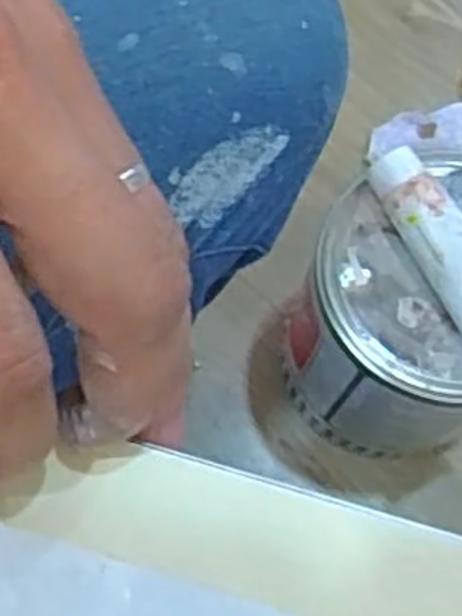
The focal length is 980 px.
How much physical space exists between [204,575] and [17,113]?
0.350 feet

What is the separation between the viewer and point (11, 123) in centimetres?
16.3

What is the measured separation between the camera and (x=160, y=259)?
0.174 m

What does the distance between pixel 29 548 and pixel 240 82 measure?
0.212m

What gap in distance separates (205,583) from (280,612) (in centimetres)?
1.7

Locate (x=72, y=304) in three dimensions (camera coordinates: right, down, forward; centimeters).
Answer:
(-2.9, -0.1, 17.4)

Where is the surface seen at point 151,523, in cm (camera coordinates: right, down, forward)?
(-1.8, 4.7, 21.4)

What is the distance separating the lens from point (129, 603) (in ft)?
0.684

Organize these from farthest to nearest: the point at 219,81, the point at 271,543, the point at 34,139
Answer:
the point at 219,81, the point at 271,543, the point at 34,139

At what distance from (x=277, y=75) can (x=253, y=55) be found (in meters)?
0.013

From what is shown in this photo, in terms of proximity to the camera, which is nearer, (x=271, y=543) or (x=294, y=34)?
(x=271, y=543)

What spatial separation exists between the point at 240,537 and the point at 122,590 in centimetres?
2.8

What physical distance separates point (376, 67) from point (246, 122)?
0.536 m

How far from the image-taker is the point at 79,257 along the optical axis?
170 mm

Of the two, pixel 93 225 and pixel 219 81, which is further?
pixel 219 81

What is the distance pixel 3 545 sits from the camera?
21.1cm

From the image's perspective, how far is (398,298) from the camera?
0.599 m

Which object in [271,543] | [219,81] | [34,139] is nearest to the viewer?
[34,139]

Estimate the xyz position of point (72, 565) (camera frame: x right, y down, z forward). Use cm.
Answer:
(-3.4, 5.5, 21.0)

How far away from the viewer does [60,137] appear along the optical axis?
16.7 cm

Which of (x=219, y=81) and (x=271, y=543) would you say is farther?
(x=219, y=81)

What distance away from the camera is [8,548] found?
211 millimetres

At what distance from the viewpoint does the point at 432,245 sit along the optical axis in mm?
583
